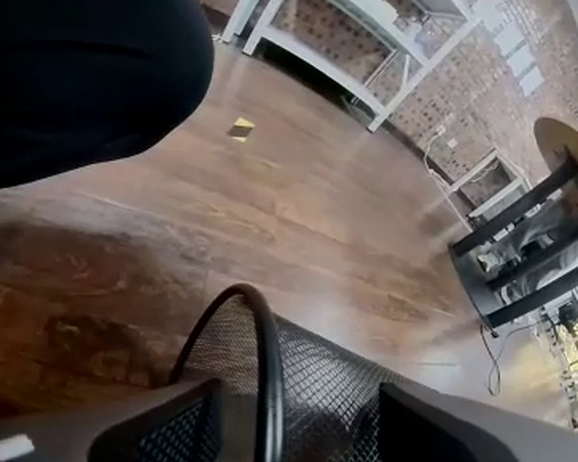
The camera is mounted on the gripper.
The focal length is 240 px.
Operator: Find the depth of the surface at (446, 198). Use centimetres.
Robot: 177.3
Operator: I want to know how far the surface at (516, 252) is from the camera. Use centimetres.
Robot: 114.9
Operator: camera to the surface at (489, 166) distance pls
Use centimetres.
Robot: 205.0
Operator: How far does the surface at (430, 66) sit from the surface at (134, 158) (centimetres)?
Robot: 161.0
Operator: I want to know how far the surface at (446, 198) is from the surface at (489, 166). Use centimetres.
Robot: 93.2
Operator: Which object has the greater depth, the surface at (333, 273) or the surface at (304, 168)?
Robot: surface at (304, 168)
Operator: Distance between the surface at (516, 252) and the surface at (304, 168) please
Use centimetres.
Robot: 148.4
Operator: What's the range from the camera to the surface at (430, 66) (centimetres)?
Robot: 118.9
